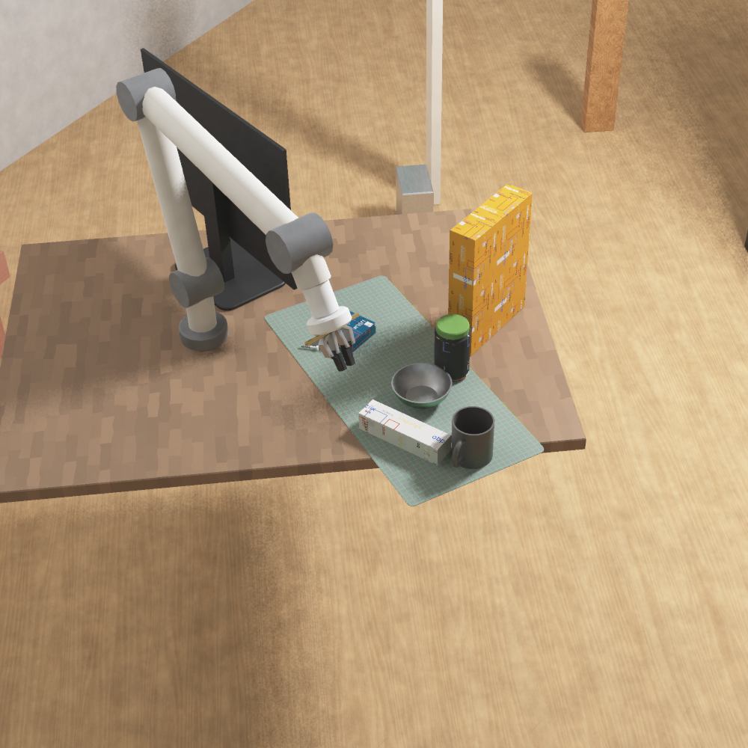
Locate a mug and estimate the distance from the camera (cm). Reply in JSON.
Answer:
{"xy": [472, 437], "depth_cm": 226.6}

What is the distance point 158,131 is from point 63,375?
53.8 centimetres

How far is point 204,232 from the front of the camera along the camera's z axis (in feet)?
9.531

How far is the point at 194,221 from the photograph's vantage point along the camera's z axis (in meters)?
2.461

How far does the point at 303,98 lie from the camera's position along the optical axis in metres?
5.004

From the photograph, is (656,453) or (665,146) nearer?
(656,453)

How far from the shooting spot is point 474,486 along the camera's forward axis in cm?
340.8

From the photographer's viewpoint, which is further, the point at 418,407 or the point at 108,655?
the point at 108,655

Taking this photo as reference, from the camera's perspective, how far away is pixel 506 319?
8.609ft

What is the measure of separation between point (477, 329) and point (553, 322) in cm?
143.3

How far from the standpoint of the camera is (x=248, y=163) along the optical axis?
2.469 metres

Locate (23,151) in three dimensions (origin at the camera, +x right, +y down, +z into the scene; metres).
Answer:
(-1.299, -0.825, 4.724)

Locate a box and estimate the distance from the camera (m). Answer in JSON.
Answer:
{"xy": [490, 263], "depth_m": 2.460}

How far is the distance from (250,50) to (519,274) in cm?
306.9

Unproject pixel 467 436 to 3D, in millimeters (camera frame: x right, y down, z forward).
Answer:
(167, 111, 2266)

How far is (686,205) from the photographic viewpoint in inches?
172.59

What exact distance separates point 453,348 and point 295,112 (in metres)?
2.705

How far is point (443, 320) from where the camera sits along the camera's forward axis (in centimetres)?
244.7

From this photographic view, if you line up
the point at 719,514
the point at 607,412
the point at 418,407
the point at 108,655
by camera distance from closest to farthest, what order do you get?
1. the point at 418,407
2. the point at 108,655
3. the point at 719,514
4. the point at 607,412
